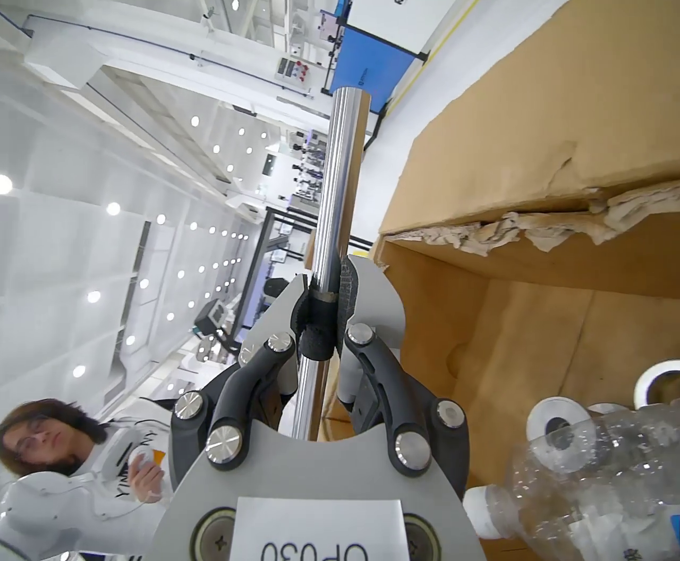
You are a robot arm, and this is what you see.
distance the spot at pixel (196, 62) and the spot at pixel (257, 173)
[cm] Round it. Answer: 306 cm
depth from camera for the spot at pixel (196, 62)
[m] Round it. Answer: 3.16 m
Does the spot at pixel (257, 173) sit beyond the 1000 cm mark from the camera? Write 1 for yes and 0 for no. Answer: 0
